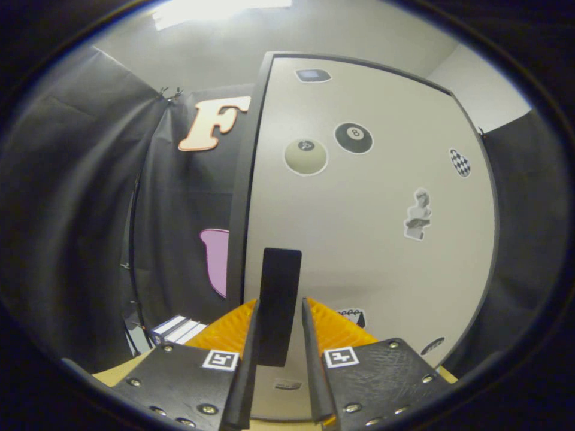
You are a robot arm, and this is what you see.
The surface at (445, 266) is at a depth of 0.16 m.
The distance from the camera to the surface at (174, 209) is 0.65 m.
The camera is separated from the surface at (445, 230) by 0.16 m.
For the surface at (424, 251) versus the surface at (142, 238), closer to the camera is the surface at (424, 251).
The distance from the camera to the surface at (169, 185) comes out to 0.67 m.
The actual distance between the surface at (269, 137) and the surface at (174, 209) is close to 0.62 m.
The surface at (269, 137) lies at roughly 0.19 m from the camera.
